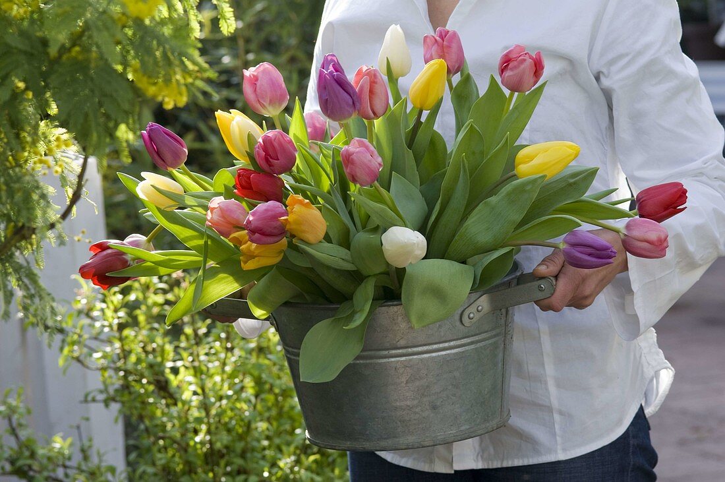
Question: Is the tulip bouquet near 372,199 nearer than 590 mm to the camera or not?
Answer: no

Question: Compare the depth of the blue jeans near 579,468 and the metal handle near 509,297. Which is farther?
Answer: the blue jeans

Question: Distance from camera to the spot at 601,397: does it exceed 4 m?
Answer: no

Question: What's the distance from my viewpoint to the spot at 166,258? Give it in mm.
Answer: 1448 mm

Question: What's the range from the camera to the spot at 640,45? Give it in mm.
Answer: 1581 mm

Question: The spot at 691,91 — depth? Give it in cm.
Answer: 160.3 cm

